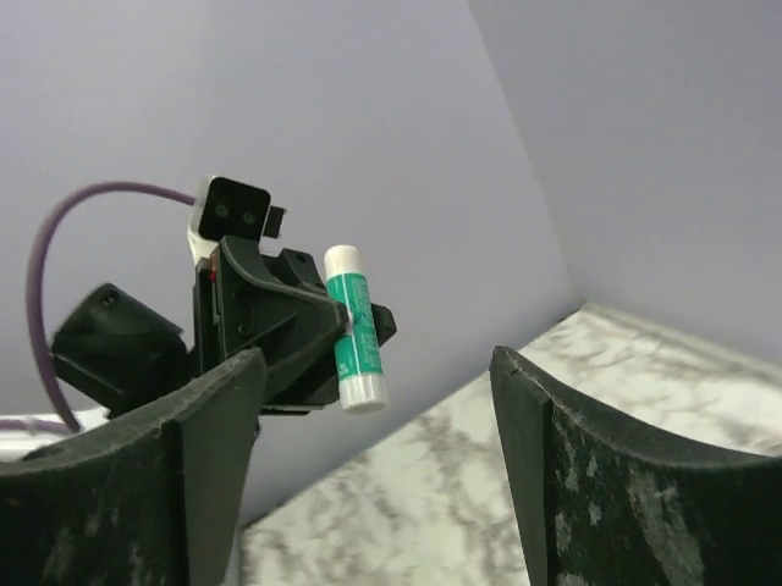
Is the fingertip distance to the glue stick at (357, 350) shorter than 2 centimeters?
nope
